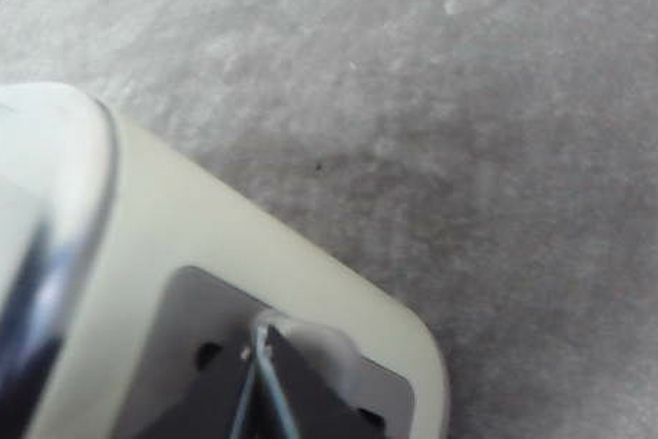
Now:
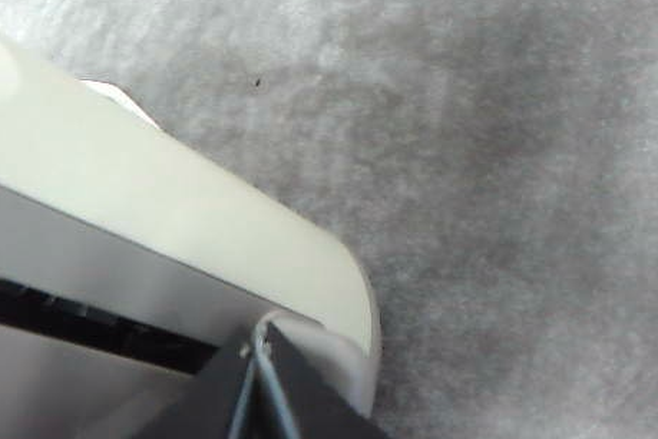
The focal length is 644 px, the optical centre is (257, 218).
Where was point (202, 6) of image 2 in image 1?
[262, 97]
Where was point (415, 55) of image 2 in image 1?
[462, 149]
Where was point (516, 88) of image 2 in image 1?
[554, 181]
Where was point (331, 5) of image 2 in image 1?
[384, 103]
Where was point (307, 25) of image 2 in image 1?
[362, 119]
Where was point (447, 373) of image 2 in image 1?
[507, 424]
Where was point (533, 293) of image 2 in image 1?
[579, 355]
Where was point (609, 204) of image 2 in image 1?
[639, 281]
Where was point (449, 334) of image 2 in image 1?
[507, 390]
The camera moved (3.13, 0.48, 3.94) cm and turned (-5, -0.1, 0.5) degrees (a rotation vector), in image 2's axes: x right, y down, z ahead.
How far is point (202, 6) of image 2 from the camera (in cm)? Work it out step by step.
Same point in image 1: (262, 97)
Lens distortion: small
Without the rotation = (262, 97) rotated by (5, 0.1, -0.5) degrees = (262, 38)
Disparity in x = 262 − 202 = 60 px
Pixels from centre = 262 − 257 = 5 px
Depth = (focal length × move right − pixels from centre × move ahead) ÷ disparity = (644 × 3.13 − 5 × 3.94) ÷ 60 = (2015.72 − 19.7) ÷ 60 = 1996.02 ÷ 60 = 33.3 cm
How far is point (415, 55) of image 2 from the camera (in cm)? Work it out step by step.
Same point in image 1: (462, 149)
Lens distortion: small
Without the rotation = (462, 149) rotated by (5, 0.1, -0.5) degrees = (465, 90)
Disparity in x = 465 − 415 = 50 px
Pixels from centre = 465 − 257 = 208 px
Depth = (focal length × move right − pixels from centre × move ahead) ÷ disparity = (644 × 3.13 − 208 × 3.94) ÷ 50 = (2015.72 − 819.52) ÷ 50 = 1196.2 ÷ 50 = 23.9 cm
